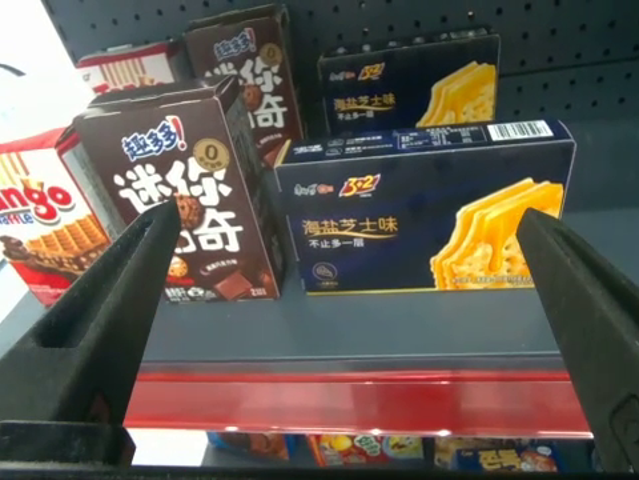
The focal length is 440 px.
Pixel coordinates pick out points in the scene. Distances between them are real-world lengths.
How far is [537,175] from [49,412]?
236 mm

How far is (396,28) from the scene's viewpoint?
1.365 feet

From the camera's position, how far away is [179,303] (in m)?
0.319

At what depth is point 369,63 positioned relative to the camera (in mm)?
401

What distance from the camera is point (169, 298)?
0.318m

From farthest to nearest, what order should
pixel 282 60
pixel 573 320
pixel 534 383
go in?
pixel 282 60 > pixel 534 383 > pixel 573 320

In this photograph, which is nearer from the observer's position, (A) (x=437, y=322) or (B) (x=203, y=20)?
(A) (x=437, y=322)

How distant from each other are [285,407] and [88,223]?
0.562 ft

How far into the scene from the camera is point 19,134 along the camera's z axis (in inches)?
10.58

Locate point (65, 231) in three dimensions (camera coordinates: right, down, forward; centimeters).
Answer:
(-16.7, -0.6, 28.6)

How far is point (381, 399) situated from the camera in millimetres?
254

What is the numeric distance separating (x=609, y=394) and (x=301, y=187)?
0.195 metres

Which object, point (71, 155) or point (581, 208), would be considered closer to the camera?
point (71, 155)

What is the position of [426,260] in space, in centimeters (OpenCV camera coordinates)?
(6.8, 1.3, 27.8)

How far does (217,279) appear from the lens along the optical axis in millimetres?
299

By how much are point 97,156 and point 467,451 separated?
0.441m

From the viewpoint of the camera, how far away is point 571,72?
1.389 feet

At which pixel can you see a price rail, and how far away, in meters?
[286,399], 0.265 meters
